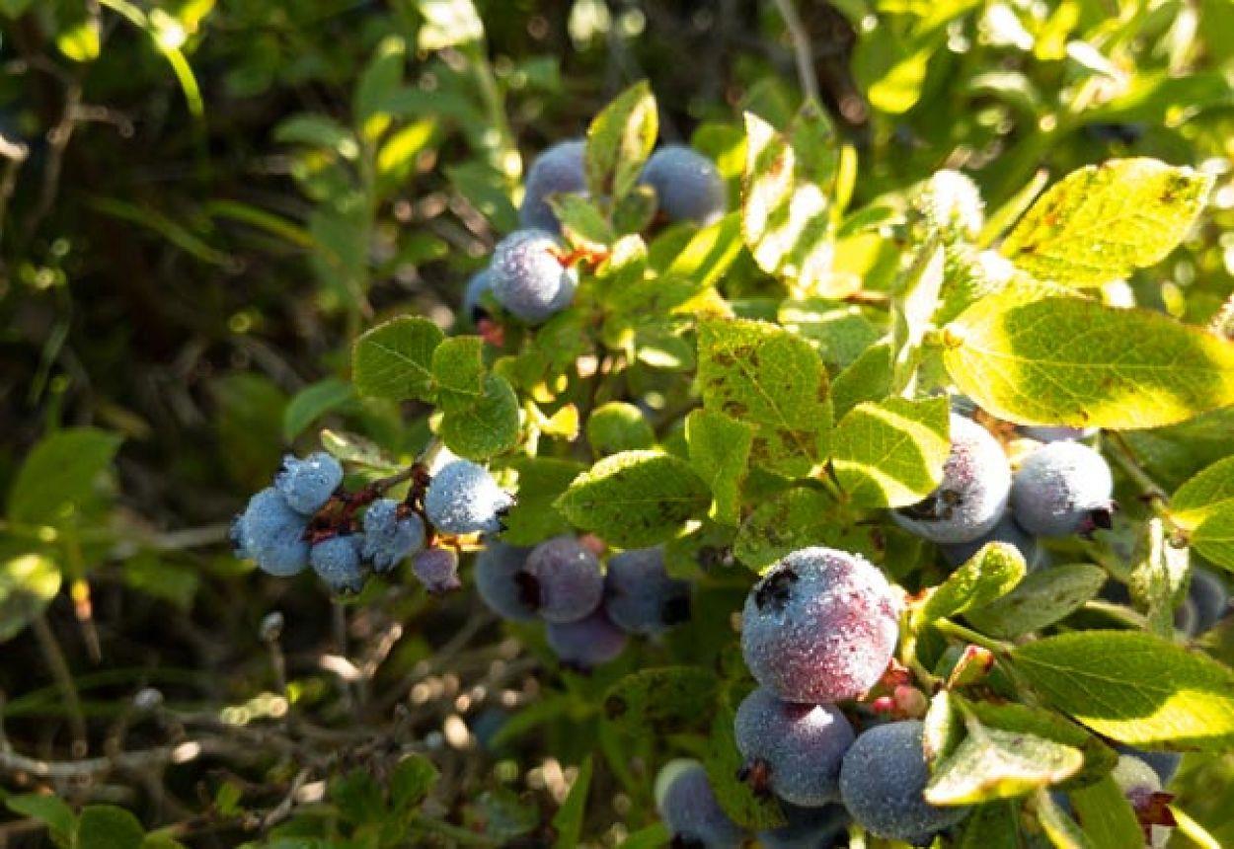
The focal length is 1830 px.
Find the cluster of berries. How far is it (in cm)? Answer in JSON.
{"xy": [374, 532], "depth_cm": 13.5}
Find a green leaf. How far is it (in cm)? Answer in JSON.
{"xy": [1109, 221], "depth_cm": 14.0}
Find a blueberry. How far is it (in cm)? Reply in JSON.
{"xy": [819, 627], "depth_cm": 12.3}
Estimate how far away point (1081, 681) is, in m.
0.126
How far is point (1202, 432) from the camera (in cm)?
14.8
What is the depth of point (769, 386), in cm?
13.2
